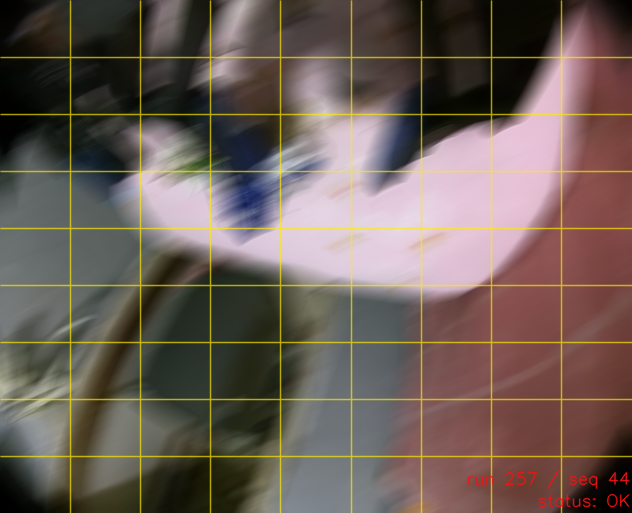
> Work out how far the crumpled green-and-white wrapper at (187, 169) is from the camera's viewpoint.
around 15.3 cm
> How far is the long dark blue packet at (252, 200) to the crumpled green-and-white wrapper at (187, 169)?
around 5.7 cm
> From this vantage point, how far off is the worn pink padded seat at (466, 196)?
around 13.7 cm
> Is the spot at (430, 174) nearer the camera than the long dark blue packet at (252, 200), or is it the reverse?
the spot at (430, 174)
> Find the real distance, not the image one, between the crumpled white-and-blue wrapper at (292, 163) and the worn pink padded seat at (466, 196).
around 11.6 cm
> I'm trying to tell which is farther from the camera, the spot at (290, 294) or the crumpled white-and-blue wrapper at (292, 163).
the spot at (290, 294)
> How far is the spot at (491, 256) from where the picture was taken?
around 16.5 cm
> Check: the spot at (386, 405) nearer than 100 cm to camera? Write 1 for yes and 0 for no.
1
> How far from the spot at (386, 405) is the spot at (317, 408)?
around 15.2 cm
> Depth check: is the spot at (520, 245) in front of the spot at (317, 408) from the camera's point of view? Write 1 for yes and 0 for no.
1
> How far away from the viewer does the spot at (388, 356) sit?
around 51.2 cm
